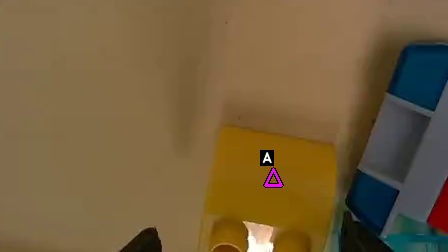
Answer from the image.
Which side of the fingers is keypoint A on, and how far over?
0.5 cm right
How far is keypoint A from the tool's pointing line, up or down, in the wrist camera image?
1.3 cm up
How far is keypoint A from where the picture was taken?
approximately 9.8 cm
